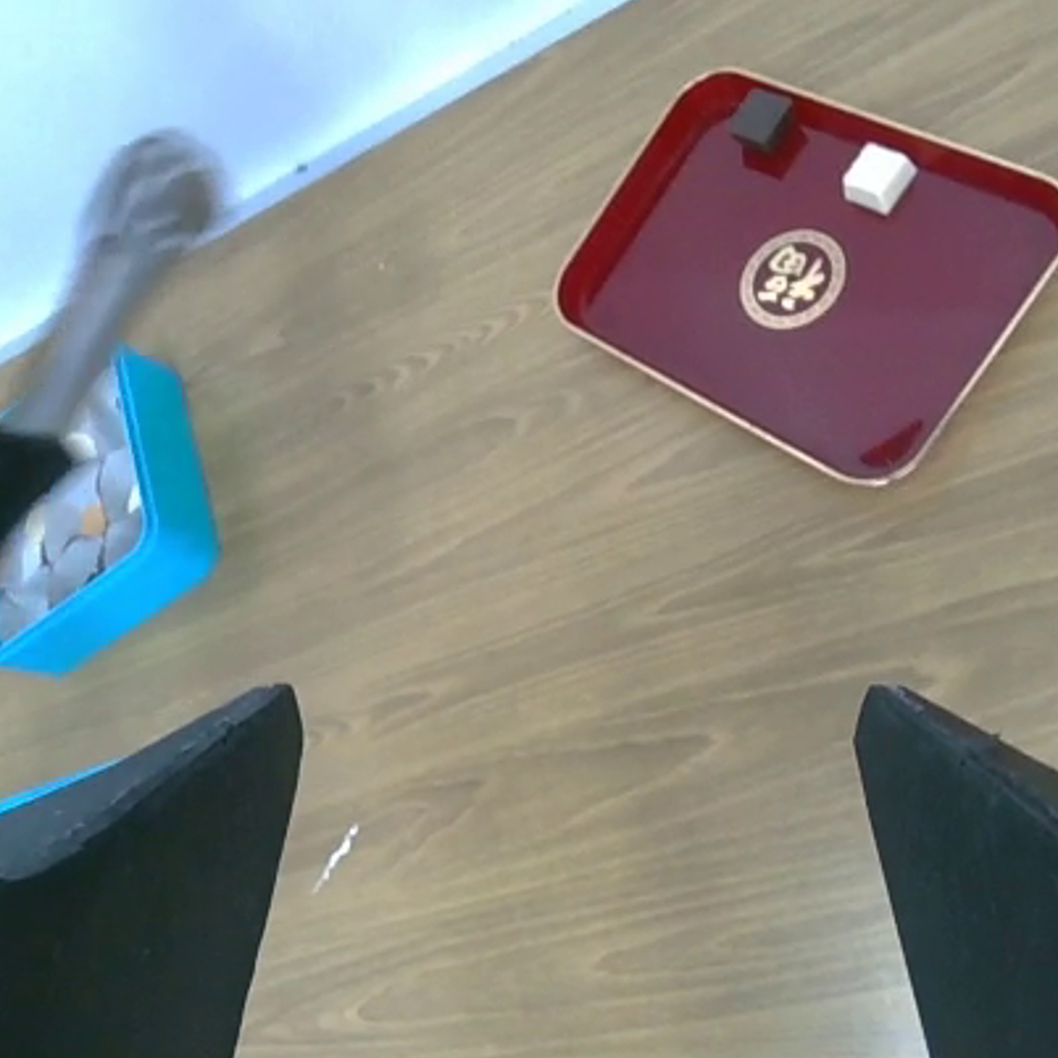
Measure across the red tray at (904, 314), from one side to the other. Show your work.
True size ≈ 14.5 cm
Edges: (727, 416), (891, 125)
Size in the image = √((891 - 727)² + (416 - 125)²) = 334 px
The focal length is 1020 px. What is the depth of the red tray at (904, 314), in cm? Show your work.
Distance = focal length × true size / size in the image = 1020 × 14.5 / 334 = 44.3 cm
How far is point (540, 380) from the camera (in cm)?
53.2
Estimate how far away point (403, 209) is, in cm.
60.9
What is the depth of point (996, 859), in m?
0.10
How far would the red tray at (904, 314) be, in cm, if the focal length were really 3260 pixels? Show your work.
Distance = focal length × true size / size in the image = 3260 × 14.5 / 334 = 141.5 cm
